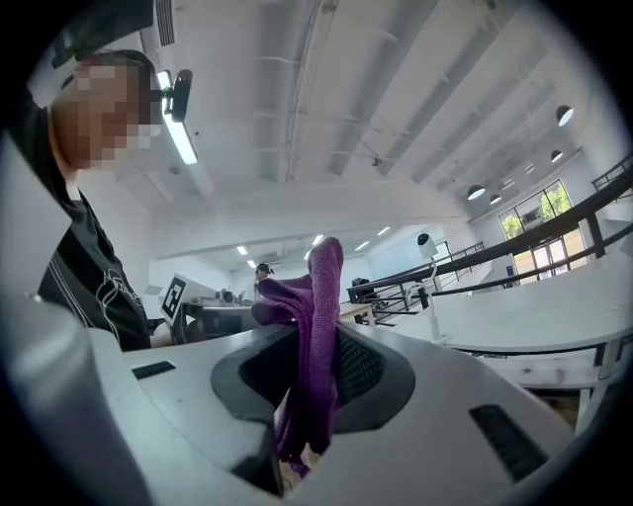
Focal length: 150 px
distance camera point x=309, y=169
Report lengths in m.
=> 3.124 m
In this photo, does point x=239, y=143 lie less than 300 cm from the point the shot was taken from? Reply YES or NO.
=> YES
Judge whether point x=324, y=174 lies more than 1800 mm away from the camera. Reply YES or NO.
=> YES
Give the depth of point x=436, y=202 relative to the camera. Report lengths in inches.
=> 185.6 in
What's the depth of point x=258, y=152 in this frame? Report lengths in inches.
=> 90.6 in
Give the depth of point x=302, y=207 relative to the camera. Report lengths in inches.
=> 125.9 in
